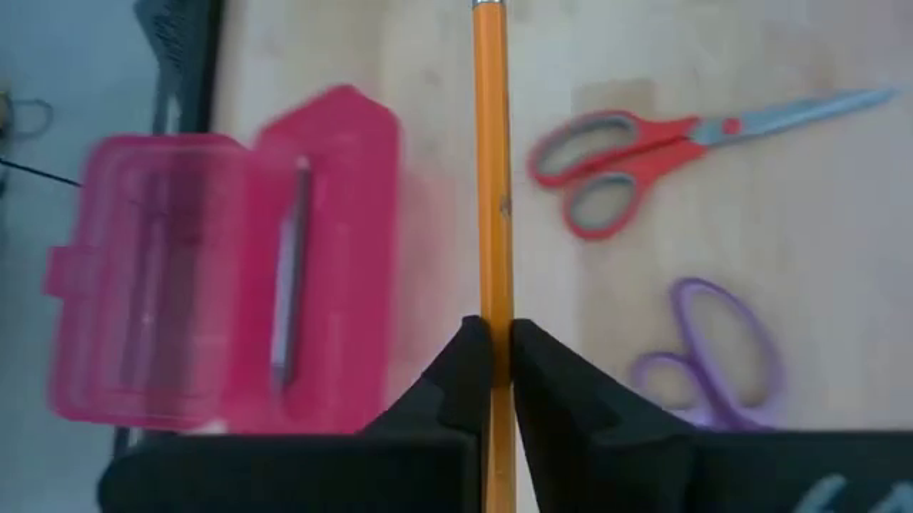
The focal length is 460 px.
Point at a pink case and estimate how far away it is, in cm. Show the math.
Location: (163, 272)
Endpoints: (216, 418), (224, 136)
Span in the image = √((224 - 216)² + (418 - 136)²) = 282 px
Physical span ≈ 20.4 cm
Distance = focal length × physical span / span in the image = 460 × 20.4 / 282 = 33.3 cm
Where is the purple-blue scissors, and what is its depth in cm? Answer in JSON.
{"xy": [718, 413], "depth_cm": 24.1}
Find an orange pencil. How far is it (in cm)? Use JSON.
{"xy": [492, 83], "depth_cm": 10.1}
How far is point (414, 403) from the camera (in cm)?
6.6
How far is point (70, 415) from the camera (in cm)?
32.7
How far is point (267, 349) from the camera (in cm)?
32.9
